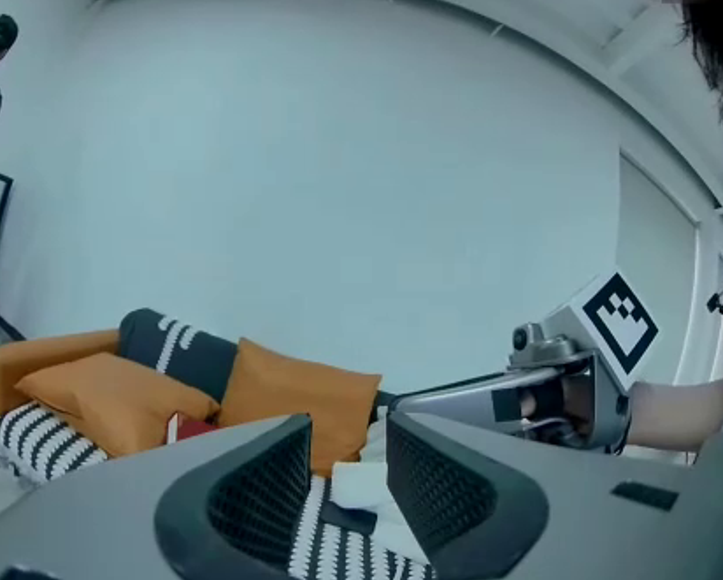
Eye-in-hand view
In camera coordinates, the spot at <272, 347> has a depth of 101.2 centimetres.
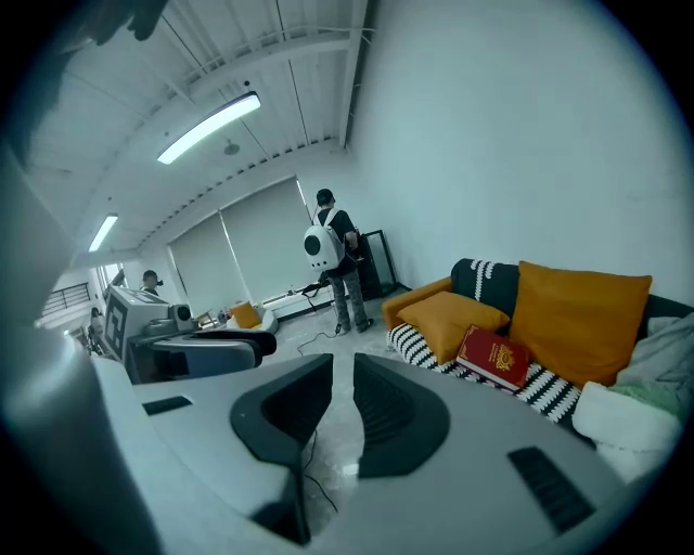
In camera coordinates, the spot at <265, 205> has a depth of 262.6 centimetres.
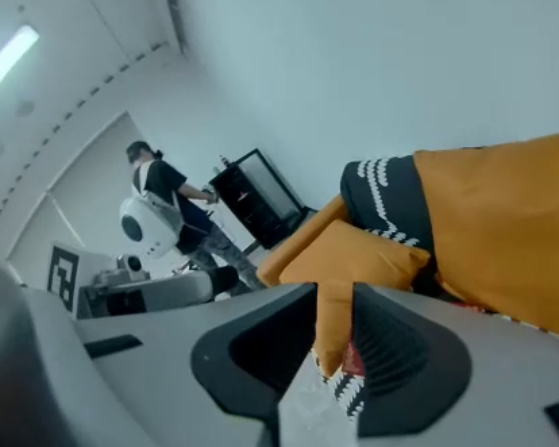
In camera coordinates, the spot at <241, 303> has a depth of 9.2 centimetres.
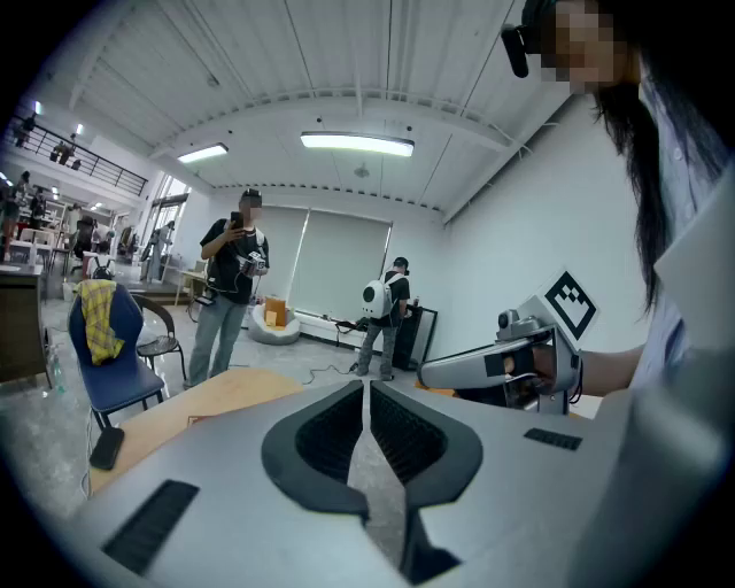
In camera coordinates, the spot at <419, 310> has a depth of 244.2 centimetres.
